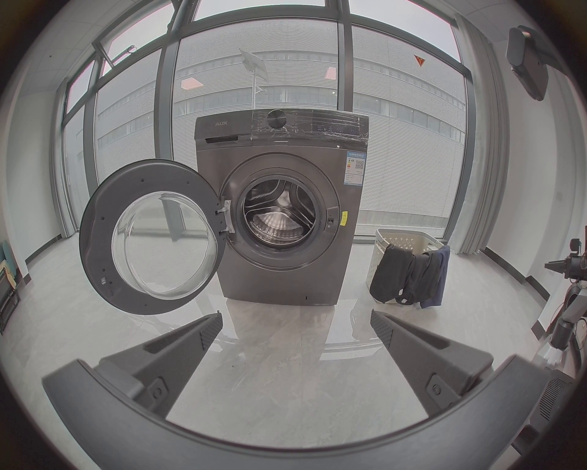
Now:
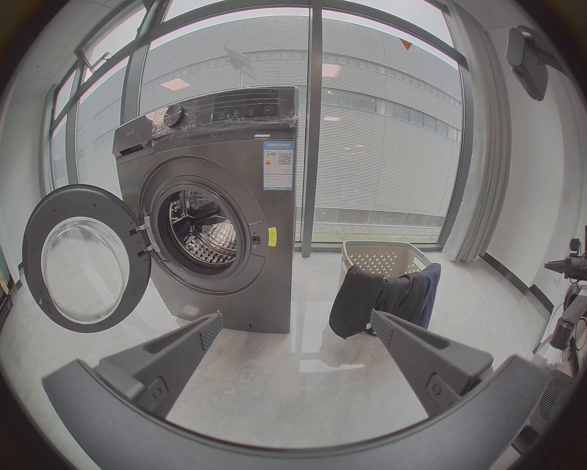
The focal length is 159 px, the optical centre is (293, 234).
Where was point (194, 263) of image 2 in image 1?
[263, 244]
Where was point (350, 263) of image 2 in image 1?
[387, 243]
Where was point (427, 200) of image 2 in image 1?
[434, 199]
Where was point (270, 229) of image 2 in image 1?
[343, 213]
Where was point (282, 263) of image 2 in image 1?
[346, 239]
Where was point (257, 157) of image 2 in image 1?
[342, 161]
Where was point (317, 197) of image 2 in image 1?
hidden
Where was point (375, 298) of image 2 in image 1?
[407, 267]
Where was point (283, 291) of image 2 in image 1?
[342, 263]
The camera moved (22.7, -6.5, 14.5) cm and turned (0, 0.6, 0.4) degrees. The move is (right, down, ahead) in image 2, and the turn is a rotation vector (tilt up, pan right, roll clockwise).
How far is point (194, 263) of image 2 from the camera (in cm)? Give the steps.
Match in image 1: (263, 244)
Lens distortion: too large to triangulate
Estimated depth ≈ 52.6 cm
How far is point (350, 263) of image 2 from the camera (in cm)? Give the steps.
Match in image 1: (387, 243)
Lens distortion: too large to triangulate
Estimated depth ≈ 53.5 cm
